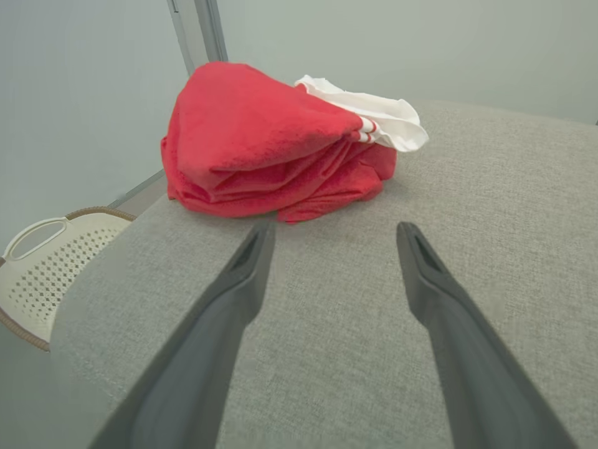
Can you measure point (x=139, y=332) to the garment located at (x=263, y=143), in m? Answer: About 0.138 metres.
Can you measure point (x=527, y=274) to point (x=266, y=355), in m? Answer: About 0.176 metres.
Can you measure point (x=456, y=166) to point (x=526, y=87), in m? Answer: About 0.516 metres.
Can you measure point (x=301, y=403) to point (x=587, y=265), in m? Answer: About 0.206 metres.
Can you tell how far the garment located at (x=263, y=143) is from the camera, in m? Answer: About 0.193 metres.
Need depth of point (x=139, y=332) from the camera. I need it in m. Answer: About 0.194 metres.
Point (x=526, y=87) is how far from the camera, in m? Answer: About 0.593 metres.
